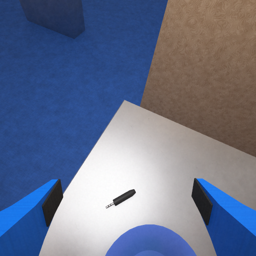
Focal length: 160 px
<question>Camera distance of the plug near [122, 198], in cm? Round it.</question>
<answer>It's about 25 centimeters away.</answer>
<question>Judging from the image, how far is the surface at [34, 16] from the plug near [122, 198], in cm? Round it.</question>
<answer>Around 196 centimeters.</answer>
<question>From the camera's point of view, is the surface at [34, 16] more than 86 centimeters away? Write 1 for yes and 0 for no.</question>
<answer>1</answer>
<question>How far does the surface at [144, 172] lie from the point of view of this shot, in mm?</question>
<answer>Somewhere near 284 millimeters.</answer>
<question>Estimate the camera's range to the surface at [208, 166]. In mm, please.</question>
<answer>Around 302 millimeters.</answer>
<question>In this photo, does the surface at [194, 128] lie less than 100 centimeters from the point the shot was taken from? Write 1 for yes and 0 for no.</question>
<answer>1</answer>
